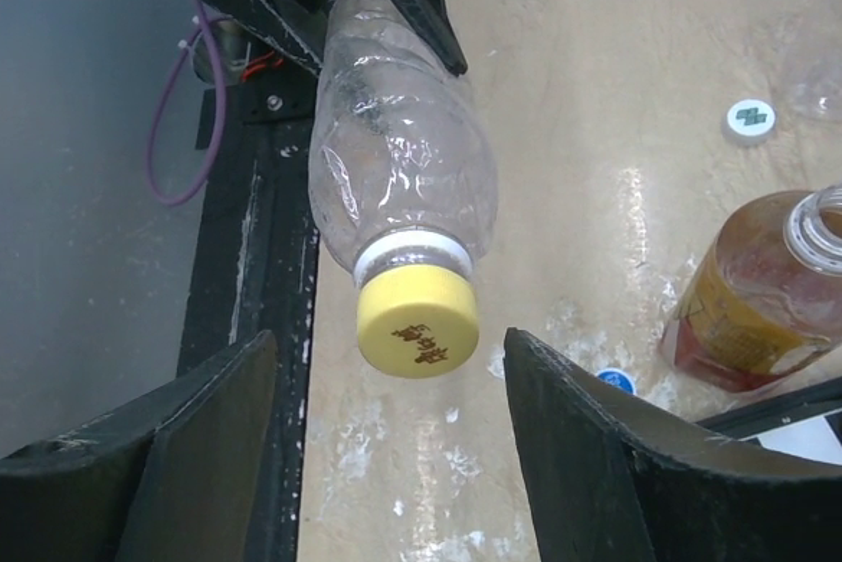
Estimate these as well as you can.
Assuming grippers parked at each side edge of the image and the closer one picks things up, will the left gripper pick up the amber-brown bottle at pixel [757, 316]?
no
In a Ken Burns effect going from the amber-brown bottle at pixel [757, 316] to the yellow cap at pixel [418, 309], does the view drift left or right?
left
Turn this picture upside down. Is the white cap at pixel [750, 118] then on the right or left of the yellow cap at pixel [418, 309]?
left
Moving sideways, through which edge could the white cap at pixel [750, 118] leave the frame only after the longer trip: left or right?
left
